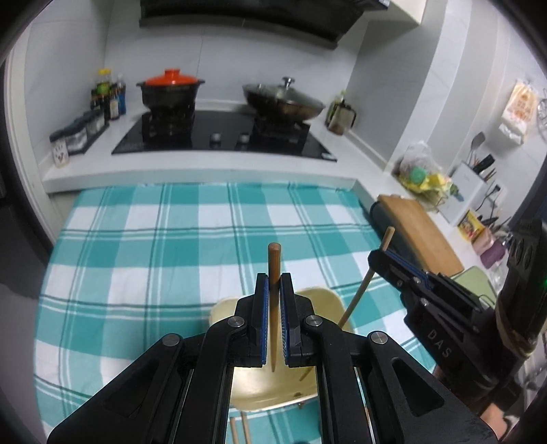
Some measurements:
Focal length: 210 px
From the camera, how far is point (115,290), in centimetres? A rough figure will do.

Approximately 29 cm.

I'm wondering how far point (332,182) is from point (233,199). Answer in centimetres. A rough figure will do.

Around 32 cm, point to point.

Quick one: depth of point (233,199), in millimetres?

I'd estimate 522 mm.

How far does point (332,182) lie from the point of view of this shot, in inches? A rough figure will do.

About 25 in.

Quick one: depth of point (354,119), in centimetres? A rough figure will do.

91 cm.

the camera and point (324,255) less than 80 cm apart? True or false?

true

